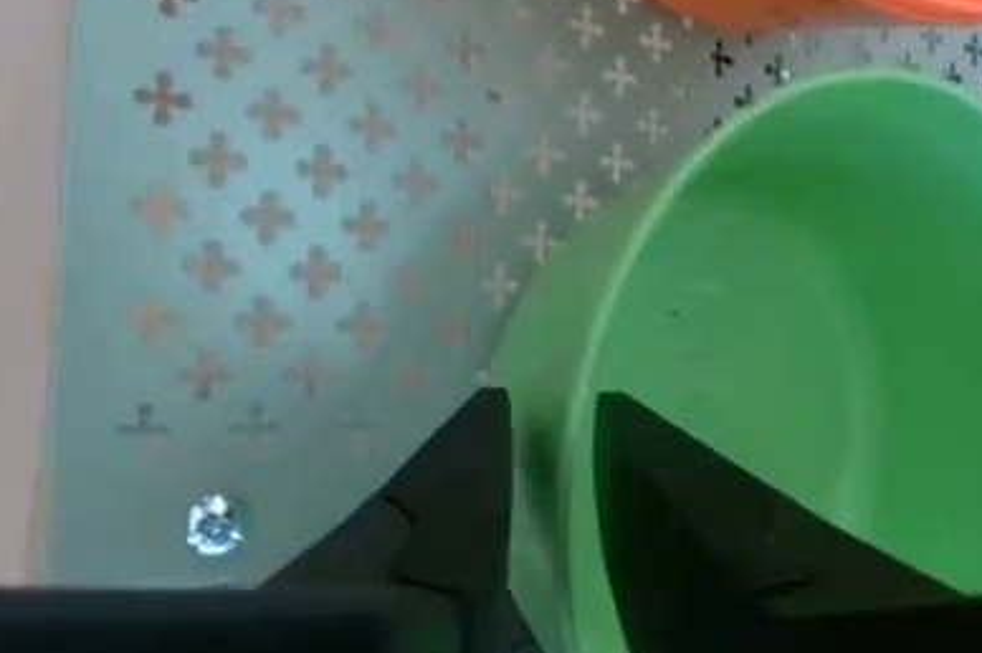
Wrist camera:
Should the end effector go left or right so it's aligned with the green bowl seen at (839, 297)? Right, judging by the image.
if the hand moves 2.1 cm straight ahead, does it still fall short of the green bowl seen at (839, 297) Yes.
